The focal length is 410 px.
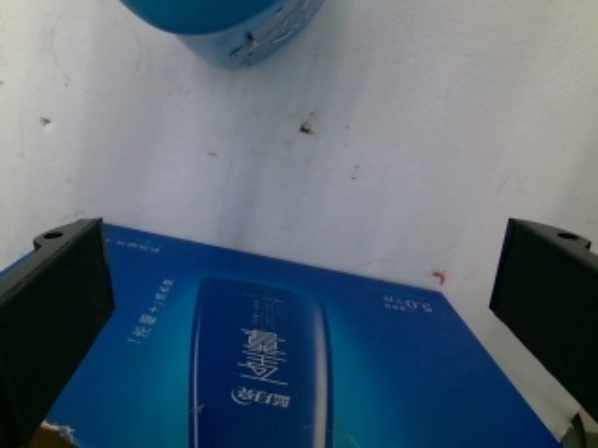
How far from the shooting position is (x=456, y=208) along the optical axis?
10.53 inches

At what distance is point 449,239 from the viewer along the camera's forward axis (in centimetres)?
27.5

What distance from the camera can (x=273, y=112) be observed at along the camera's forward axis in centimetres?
23.9

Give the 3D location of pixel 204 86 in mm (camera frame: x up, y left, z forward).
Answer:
(80, 55, 231)

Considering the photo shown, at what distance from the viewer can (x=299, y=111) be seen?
0.240 m

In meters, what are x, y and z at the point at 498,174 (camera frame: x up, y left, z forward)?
(0.031, -0.123, 0.262)

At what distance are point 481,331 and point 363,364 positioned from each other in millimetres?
157

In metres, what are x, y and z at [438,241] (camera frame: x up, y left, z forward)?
(-0.012, -0.091, 0.274)

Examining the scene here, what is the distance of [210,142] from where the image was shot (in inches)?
9.50

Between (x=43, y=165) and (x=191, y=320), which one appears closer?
(x=191, y=320)

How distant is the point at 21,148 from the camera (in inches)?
9.18

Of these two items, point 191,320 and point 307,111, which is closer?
point 191,320

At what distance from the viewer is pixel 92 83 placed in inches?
8.86

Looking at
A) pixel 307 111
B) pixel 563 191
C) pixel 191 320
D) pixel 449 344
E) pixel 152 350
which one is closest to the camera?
pixel 152 350

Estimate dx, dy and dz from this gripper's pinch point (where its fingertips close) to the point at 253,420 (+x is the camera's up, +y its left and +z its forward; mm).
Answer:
(-58, 15, 19)

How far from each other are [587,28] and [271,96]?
0.589 feet

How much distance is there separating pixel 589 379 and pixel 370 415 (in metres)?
0.090

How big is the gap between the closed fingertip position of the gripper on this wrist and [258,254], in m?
0.156

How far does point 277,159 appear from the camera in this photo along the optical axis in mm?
248

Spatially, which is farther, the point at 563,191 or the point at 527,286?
the point at 563,191

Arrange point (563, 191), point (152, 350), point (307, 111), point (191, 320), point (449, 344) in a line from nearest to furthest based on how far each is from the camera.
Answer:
point (152, 350) → point (191, 320) → point (449, 344) → point (307, 111) → point (563, 191)

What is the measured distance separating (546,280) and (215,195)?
0.647 feet

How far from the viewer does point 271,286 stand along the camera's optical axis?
22.8cm

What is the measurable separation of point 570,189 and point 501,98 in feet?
0.254

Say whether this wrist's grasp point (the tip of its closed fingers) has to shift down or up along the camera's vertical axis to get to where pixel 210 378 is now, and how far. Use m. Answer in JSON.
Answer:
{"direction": "down", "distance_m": 0.049}

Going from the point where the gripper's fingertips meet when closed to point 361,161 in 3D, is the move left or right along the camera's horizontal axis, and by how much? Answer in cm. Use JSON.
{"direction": "right", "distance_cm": 3.8}

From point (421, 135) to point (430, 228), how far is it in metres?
0.061
